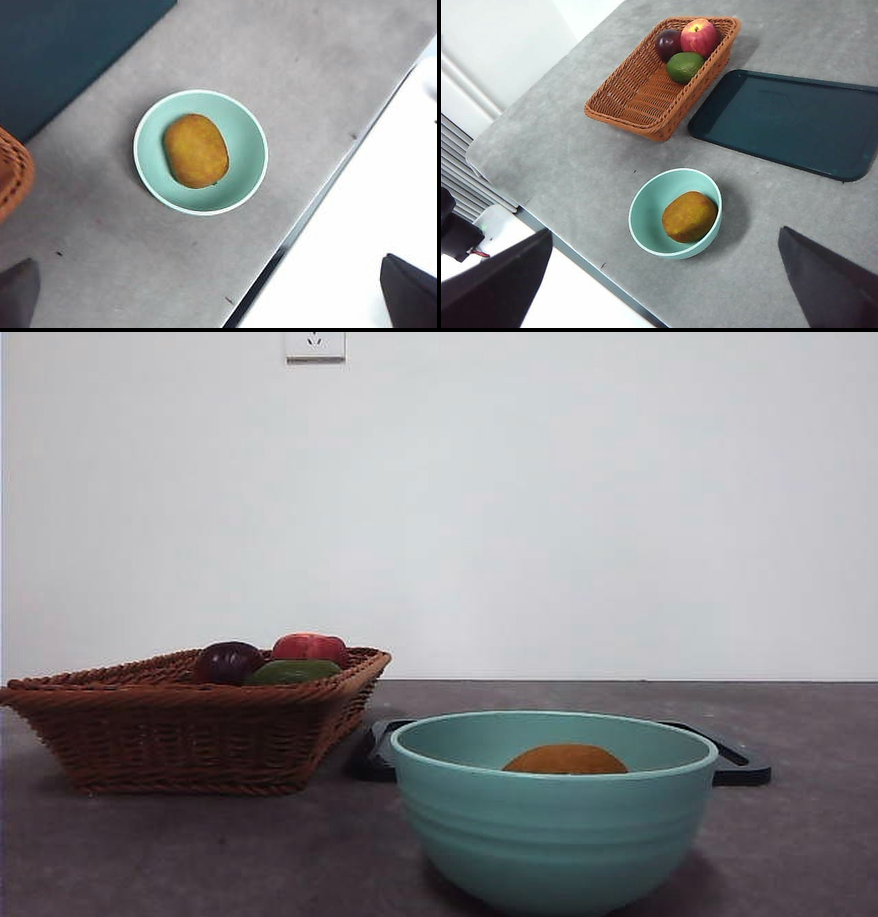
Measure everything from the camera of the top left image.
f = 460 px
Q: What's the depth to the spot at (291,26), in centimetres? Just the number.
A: 54
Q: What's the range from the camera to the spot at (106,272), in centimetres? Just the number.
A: 42
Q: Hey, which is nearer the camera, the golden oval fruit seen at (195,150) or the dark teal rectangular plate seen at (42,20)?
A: golden oval fruit
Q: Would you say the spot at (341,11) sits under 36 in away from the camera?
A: yes
